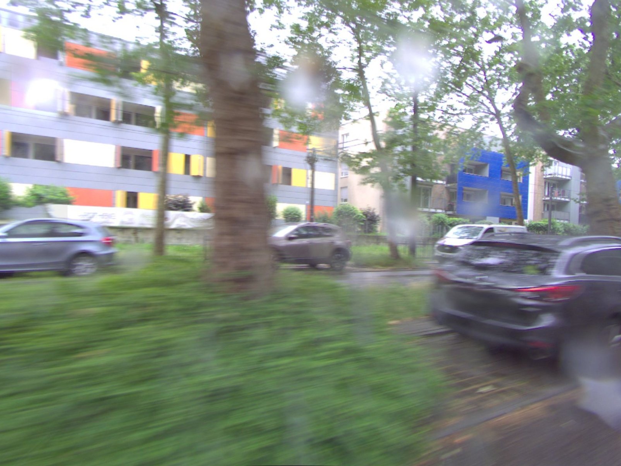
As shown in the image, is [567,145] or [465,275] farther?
[567,145]

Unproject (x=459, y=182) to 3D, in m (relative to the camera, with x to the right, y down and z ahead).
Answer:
(15.24, -4.99, 40.04)

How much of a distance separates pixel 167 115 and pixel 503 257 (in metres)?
3.90

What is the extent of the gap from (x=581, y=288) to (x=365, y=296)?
2.56 metres

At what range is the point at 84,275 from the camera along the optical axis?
30.3 ft

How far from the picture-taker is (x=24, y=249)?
885cm

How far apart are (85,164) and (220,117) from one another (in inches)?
915

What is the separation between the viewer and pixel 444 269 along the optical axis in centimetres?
468

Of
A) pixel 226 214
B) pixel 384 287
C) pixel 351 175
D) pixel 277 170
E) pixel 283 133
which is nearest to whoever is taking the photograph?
pixel 226 214

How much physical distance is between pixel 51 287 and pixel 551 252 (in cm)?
1024

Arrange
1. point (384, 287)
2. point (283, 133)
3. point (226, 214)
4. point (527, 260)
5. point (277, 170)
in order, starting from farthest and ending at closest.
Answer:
point (277, 170) → point (384, 287) → point (283, 133) → point (527, 260) → point (226, 214)

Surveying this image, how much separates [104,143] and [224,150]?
23.5 metres

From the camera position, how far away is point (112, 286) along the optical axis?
379 centimetres

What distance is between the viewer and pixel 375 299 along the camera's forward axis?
6107mm

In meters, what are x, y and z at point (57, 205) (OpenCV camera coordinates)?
(-12.39, -1.31, 18.19)

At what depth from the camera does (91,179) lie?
2306 centimetres

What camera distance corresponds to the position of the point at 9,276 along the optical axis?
8443 mm

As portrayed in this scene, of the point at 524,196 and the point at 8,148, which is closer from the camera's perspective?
the point at 8,148

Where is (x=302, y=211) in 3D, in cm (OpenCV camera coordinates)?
(-70, -174, 3153)

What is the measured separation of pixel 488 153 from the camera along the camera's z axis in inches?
1676

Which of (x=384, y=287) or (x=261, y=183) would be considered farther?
(x=384, y=287)

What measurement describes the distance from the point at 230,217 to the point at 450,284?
2628 mm

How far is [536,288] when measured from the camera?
396 cm
